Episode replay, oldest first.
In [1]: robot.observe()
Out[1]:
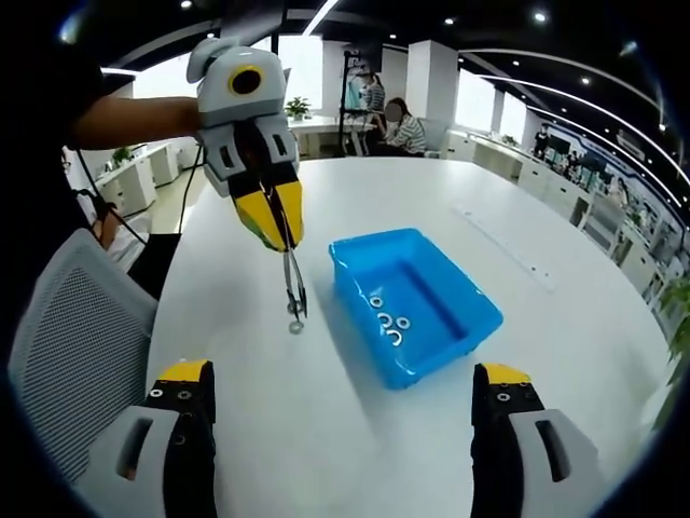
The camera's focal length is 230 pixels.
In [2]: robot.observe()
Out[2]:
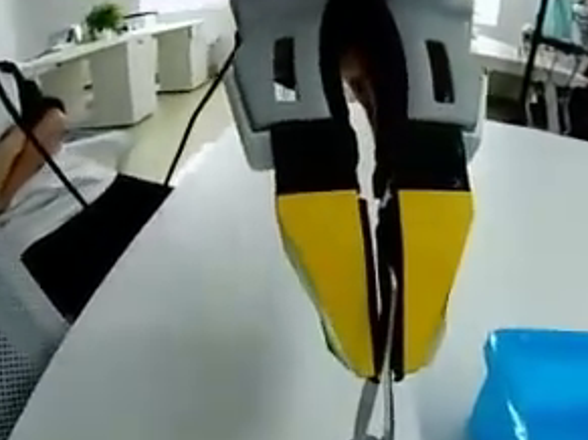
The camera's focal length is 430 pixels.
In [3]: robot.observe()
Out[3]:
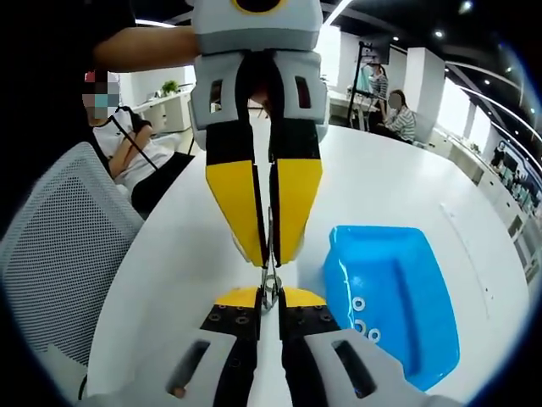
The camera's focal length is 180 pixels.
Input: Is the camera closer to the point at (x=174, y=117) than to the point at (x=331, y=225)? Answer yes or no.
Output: No
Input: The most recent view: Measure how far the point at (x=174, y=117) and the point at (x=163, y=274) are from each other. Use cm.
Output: ~341.9 centimetres
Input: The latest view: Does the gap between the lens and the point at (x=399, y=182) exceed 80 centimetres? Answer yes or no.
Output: No
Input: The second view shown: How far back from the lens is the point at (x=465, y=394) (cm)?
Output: ~19.9 centimetres
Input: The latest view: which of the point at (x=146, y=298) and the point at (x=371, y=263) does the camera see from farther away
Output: The point at (x=371, y=263)
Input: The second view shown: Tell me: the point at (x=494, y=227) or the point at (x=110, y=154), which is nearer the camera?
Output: The point at (x=494, y=227)
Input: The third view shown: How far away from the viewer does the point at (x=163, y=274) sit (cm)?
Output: ~16.2 centimetres
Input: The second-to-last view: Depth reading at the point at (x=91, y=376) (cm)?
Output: ~21.5 centimetres
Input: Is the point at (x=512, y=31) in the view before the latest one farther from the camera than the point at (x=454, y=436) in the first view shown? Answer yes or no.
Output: Yes
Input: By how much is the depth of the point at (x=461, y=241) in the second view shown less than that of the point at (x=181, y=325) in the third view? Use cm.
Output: 2.3 centimetres
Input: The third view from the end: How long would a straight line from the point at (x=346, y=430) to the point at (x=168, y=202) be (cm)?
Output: ~329.9 centimetres
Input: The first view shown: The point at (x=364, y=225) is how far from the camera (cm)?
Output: ~39.3 centimetres
